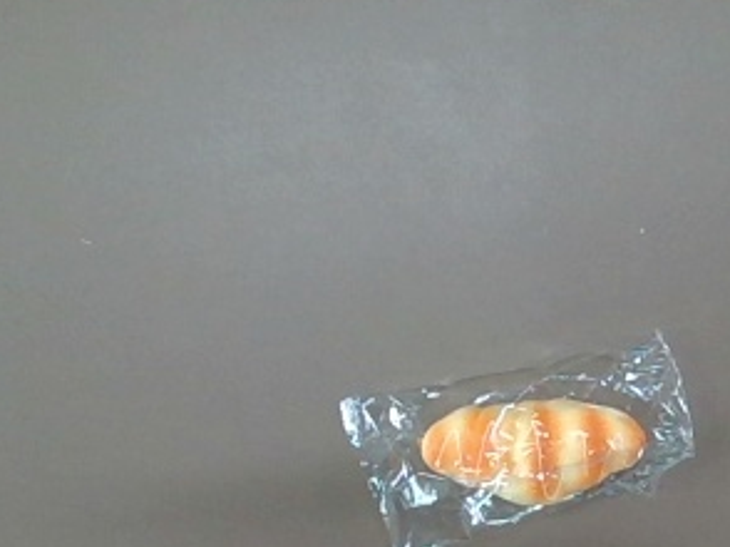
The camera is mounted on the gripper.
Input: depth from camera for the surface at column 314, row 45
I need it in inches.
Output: 22.8 in.
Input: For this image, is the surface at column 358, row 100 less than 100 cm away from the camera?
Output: Yes.
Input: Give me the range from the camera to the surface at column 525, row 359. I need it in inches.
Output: 22.6 in.
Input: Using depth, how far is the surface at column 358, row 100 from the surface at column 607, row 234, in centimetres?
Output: 16.5 cm.
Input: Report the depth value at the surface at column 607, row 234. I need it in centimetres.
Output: 57.1 cm.
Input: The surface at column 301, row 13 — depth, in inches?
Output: 22.8 in.
